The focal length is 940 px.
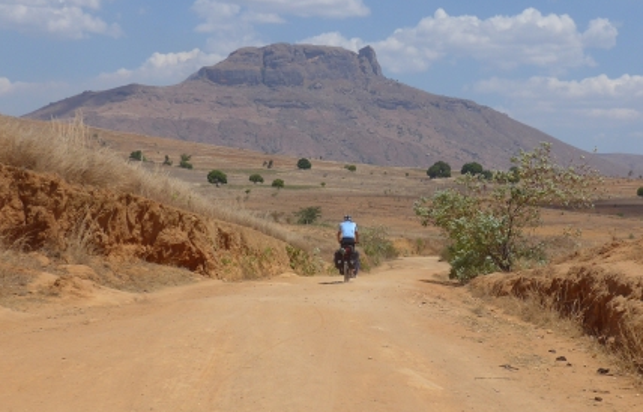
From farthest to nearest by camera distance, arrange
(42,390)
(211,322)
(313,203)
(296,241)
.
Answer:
(313,203) → (296,241) → (211,322) → (42,390)

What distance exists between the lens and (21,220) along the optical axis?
58.0 feet

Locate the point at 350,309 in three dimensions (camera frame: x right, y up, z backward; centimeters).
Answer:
(48, -167, -1527)

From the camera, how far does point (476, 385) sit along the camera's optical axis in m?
9.92

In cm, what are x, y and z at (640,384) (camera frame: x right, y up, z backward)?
(354, -198, -1017)

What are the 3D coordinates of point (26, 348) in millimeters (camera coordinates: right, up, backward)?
(-3064, -1486, -10125)

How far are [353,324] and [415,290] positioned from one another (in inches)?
280

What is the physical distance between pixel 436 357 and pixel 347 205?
62389 millimetres

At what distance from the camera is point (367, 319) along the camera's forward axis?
14156 mm

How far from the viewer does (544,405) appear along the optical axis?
30.2 feet

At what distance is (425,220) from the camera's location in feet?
90.2

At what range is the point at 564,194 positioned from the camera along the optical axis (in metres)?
24.6

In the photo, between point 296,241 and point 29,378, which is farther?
point 296,241

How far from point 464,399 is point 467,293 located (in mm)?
12039

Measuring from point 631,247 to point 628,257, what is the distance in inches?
28.5

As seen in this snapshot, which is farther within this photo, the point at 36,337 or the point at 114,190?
the point at 114,190

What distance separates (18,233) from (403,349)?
29.1ft

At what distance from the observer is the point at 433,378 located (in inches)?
397

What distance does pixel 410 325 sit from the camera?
14132mm

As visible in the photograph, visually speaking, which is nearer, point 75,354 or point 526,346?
point 75,354

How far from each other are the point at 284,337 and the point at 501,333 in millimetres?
4134

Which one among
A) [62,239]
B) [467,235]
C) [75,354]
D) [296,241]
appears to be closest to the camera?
[75,354]

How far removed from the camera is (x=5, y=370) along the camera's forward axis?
8859mm
